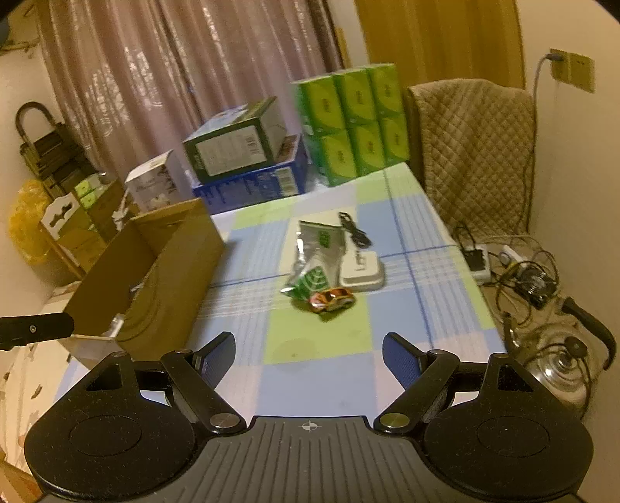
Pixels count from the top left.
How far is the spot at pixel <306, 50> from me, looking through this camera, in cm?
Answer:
118.4 centimeters.
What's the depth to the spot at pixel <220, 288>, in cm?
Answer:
52.1 centimeters.
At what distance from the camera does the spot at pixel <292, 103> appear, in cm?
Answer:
137.2 centimeters.
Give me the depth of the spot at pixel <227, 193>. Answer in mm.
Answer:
699 millimeters.
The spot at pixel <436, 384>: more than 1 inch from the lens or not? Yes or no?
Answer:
Yes.
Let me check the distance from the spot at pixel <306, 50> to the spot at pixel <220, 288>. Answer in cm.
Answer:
133.9 centimeters.
